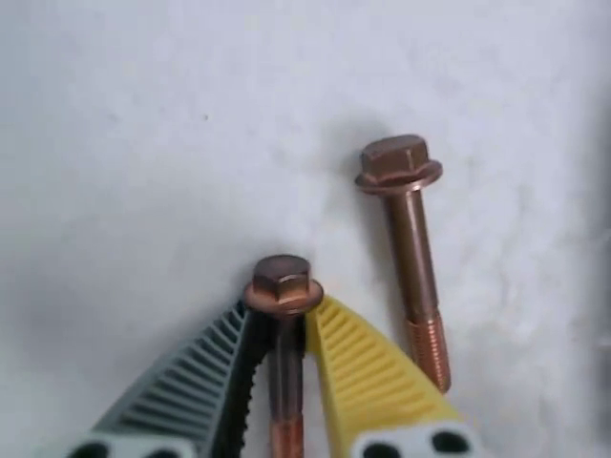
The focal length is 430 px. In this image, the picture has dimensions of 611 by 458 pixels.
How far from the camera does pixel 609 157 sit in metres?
0.12

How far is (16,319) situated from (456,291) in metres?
0.13

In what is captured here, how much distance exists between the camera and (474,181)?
123 millimetres

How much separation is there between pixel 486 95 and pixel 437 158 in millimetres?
20

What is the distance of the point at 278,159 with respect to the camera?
0.12 metres

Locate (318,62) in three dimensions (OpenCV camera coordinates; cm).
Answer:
(0.3, -4.5, 11.6)

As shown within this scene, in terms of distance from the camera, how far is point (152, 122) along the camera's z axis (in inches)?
4.62

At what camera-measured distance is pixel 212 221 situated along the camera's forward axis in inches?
4.75

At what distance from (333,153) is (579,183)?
0.229ft

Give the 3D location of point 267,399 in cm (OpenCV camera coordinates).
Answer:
(-1.2, 5.2, 13.4)

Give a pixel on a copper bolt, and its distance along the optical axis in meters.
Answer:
[282,287], 0.111 meters

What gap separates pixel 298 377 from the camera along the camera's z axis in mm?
123

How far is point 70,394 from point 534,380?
0.14 m

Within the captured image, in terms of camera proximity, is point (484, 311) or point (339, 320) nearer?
point (339, 320)

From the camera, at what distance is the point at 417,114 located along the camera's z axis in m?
0.12

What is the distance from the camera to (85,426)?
0.13 meters
